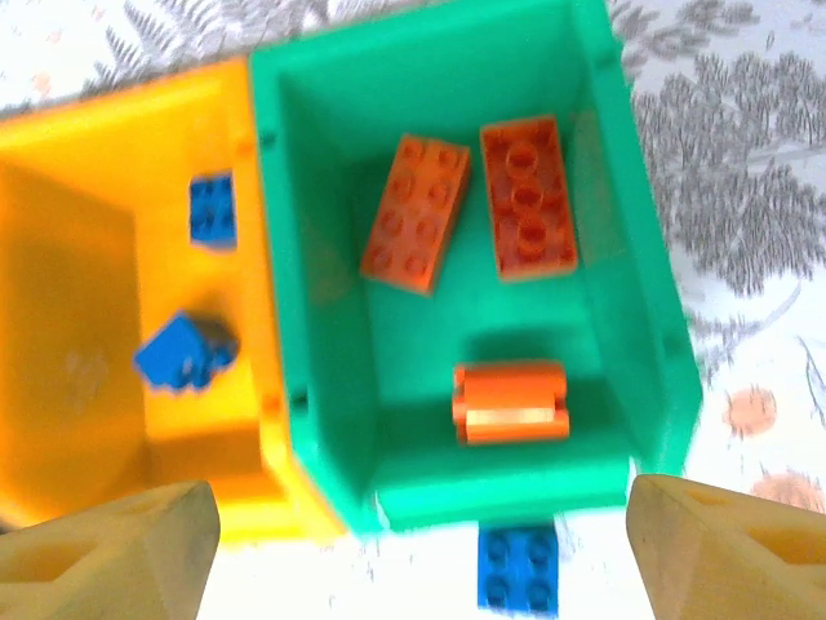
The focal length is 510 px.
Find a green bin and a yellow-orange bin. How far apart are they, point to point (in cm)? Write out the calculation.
Green bin: at (323, 258), depth ≈ 18.7 cm
Yellow-orange bin: at (79, 258), depth ≈ 22.7 cm
Gap in the image plane ≈ 11.9 cm
Depth gap = 22.7 − 18.7 = 4.0 cm
Total distance = √(gap in the image plane² + depth gap²) = √(11.9² + 4.0²) = 12.6 cm
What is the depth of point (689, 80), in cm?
22.5
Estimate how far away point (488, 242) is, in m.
0.230
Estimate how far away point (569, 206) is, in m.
0.205
